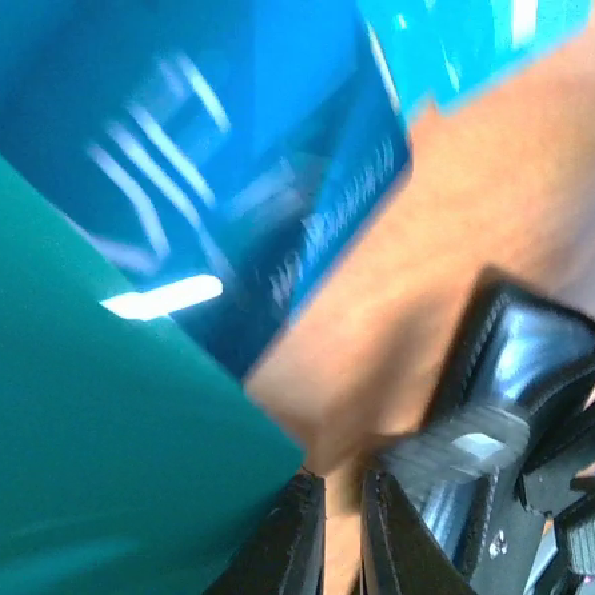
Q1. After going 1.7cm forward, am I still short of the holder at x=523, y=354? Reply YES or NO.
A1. YES.

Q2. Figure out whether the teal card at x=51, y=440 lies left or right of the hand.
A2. left

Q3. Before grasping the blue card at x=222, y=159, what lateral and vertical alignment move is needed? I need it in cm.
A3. left: 1.3, then up: 6.3

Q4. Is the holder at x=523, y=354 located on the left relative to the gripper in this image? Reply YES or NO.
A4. NO.

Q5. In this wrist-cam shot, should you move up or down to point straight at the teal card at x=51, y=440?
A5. up

